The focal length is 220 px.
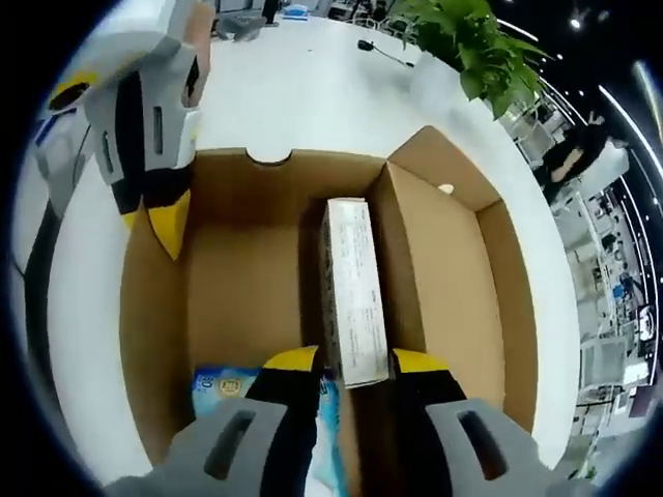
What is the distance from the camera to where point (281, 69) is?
30.7cm

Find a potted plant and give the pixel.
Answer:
(478, 41)

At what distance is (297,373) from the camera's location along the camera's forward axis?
76 millimetres

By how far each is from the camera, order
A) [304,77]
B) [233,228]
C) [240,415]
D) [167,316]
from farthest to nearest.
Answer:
[304,77] > [233,228] > [167,316] > [240,415]

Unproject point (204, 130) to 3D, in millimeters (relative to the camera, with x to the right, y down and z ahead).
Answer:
(-185, -157, 206)

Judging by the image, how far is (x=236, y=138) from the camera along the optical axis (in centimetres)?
21.6

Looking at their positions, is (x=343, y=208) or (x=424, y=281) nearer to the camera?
(x=424, y=281)

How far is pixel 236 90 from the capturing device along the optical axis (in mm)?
250

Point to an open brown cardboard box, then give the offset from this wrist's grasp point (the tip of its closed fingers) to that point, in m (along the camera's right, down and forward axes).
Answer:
(456, 269), offset (0.066, -0.043, 0.016)

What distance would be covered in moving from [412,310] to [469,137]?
53.3 centimetres

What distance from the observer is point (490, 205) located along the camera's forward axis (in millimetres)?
207

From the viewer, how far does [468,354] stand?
0.404 ft

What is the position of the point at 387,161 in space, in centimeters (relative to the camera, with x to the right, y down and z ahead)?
(2.7, -6.1, 13.6)

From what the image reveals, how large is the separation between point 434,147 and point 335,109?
0.779 feet

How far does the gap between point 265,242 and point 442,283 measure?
0.470 feet

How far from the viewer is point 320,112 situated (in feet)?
0.91

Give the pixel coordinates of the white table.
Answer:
(300, 92)

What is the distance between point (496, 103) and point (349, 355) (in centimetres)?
52.5

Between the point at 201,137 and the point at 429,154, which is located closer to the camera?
the point at 429,154

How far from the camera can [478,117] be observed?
56.1 cm
